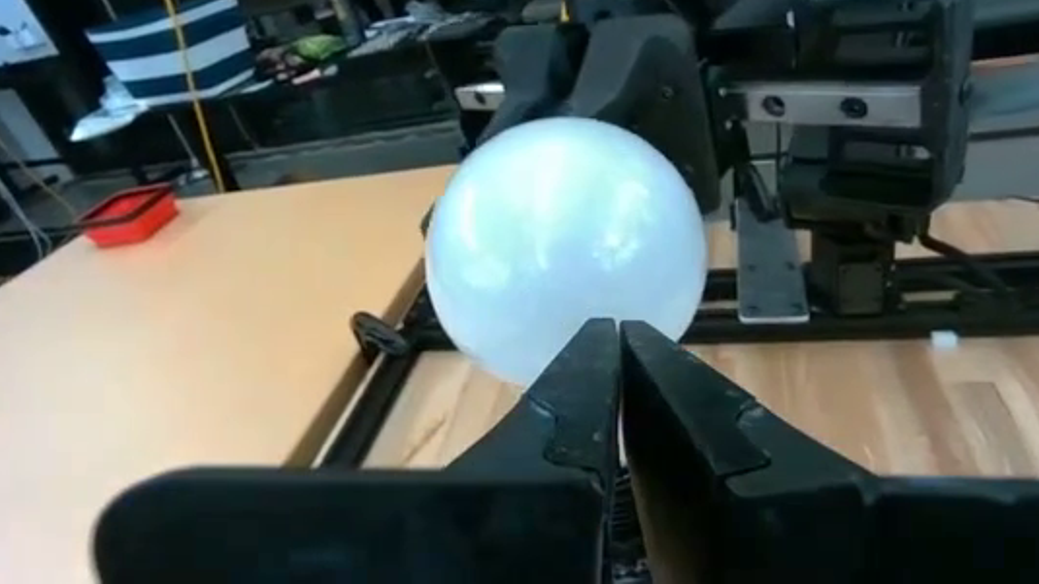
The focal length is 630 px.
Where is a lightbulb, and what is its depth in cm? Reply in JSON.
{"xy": [566, 235], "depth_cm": 12.9}
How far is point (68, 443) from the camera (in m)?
0.57
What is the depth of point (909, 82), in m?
0.14
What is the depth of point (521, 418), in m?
0.07
